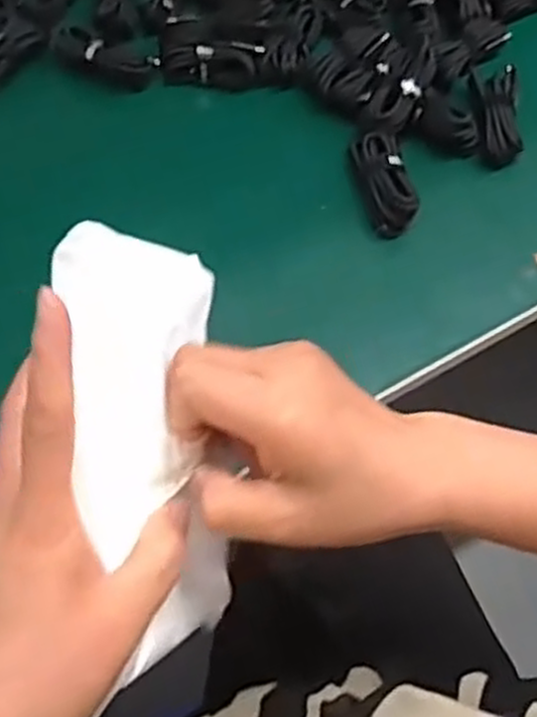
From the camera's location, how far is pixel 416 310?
53.6 centimetres

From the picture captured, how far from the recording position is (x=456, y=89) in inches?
22.76

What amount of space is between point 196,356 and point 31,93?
358 millimetres

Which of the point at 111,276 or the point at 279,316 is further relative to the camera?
the point at 279,316

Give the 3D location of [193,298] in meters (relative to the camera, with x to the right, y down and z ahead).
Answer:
(-0.034, -0.029, 0.358)

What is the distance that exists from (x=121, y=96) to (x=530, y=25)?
341 millimetres

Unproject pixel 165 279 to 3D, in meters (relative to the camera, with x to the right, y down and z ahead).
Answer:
(-0.045, -0.036, 0.343)

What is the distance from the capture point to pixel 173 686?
58.4cm

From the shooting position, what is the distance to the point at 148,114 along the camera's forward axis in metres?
0.587

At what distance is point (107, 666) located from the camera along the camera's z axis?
29.8 cm

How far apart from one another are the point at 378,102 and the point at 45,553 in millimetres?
384

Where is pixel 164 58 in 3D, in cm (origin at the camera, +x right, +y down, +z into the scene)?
(-8.0, -22.9, 56.7)

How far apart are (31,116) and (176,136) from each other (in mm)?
112

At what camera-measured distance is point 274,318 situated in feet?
1.845

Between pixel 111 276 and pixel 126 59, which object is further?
pixel 126 59

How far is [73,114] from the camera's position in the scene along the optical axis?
58.5 centimetres

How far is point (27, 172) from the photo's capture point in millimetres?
571

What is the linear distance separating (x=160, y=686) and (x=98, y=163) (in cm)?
36.9

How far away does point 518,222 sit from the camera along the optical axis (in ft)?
1.788

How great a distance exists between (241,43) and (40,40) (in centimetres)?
15.9
